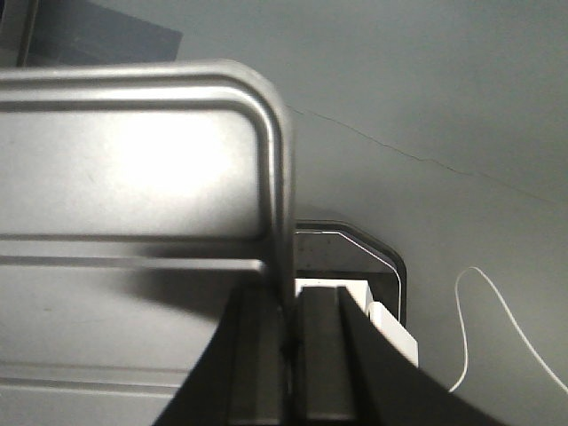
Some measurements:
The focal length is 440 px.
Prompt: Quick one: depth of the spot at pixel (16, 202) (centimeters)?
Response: 12.3

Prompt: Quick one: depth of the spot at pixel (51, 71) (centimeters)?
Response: 10.9

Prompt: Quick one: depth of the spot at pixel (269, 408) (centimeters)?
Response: 7.3

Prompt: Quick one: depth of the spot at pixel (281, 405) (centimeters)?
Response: 7.4

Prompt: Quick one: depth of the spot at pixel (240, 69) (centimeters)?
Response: 10.6

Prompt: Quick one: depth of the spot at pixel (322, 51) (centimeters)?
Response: 92.2

